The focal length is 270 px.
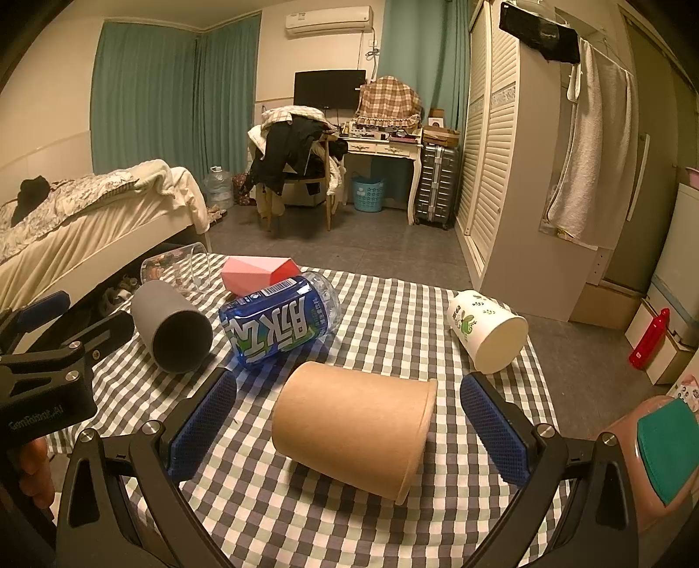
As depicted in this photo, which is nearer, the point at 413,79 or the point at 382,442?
the point at 382,442

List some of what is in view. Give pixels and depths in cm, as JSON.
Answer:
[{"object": "grey-and-white checked tablecloth", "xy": [385, 315], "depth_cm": 33.7}, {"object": "brown paper cup", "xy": [354, 431], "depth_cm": 13.0}, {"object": "blue-labelled plastic bottle", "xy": [280, 321], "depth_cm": 23.2}, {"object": "white printed paper cup", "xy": [487, 330], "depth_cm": 23.0}]

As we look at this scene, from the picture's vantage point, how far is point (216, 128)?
2.65 metres

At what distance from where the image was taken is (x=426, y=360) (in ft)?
0.89

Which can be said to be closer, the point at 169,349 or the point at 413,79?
the point at 169,349

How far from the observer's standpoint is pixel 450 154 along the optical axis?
1.86m

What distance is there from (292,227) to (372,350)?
1.91m

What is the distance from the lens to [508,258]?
108.4 cm

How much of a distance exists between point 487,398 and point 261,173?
182.2 centimetres

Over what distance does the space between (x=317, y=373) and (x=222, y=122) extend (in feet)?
11.90

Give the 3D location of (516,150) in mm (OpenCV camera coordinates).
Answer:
(683, -587, 836)

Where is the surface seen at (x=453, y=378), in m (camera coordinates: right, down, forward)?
(0.106, 0.087, 0.251)

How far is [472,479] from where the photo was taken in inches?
6.22

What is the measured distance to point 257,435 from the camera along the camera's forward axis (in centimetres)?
18.7

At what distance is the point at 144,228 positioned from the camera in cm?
103.0

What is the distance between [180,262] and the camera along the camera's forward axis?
12.34 inches

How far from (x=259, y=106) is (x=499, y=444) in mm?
3365
